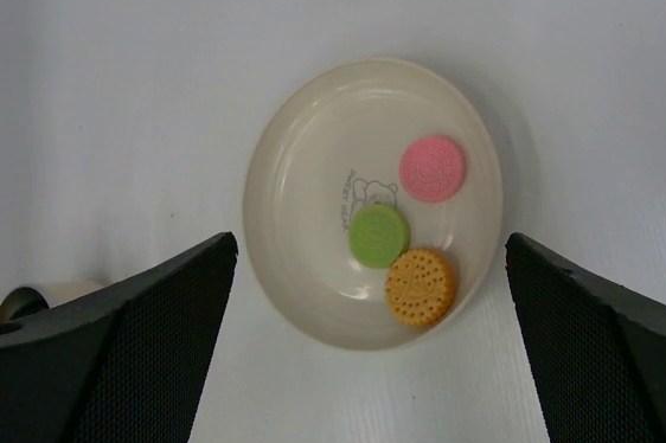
Input: Sideways, where's the plate at (327,154) compared to the fingertips? In inches, please. Digits only. Positive means right.
Output: -1.3
Input: The dotted orange biscuit at (420,288): nearer than 3 in to the end effector's fingertips? Answer yes or no.
Output: No
Input: if the hand moves 5 in straight ahead, does it still fall short of the plate at (327,154)
Answer yes or no.
Output: Yes
